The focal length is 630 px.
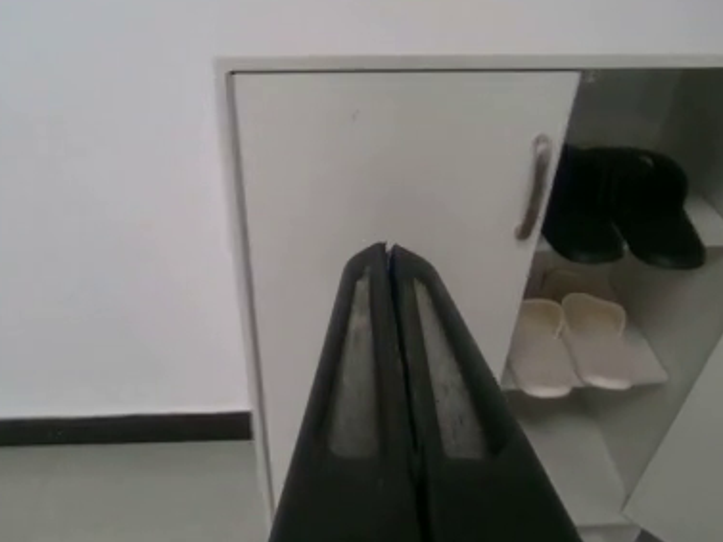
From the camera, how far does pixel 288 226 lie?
52.5 cm

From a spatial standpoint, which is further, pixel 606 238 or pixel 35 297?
pixel 35 297

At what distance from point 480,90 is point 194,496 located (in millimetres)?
851

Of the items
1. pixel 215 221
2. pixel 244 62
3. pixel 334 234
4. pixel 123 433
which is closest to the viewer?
pixel 244 62

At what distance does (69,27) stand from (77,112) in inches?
3.86

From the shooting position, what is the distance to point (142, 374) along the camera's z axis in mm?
1017

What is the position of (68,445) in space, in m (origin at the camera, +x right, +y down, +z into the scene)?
(-0.523, 0.310, 1.088)

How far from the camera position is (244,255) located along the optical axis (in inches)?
20.70

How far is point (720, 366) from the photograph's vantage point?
2.338ft

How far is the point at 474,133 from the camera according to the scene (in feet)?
1.638

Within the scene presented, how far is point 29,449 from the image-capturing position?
3.566 feet

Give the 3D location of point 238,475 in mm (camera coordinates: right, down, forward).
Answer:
(-215, 356, 1074)

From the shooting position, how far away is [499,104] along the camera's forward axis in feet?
1.601

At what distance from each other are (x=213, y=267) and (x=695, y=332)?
63.2cm

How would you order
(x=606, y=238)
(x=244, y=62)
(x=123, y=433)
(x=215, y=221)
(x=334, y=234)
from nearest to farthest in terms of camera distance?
(x=244, y=62), (x=334, y=234), (x=606, y=238), (x=215, y=221), (x=123, y=433)

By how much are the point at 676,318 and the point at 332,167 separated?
540 millimetres

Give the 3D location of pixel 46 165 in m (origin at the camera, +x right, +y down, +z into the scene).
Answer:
(-0.403, -0.135, 0.793)

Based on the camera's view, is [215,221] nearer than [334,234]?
No

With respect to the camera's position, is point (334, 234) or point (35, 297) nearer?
point (334, 234)

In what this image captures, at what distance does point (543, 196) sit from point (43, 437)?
3.134 feet

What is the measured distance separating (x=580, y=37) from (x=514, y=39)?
0.054 metres

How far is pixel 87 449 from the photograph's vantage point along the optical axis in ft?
3.591

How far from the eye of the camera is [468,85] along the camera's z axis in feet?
1.558
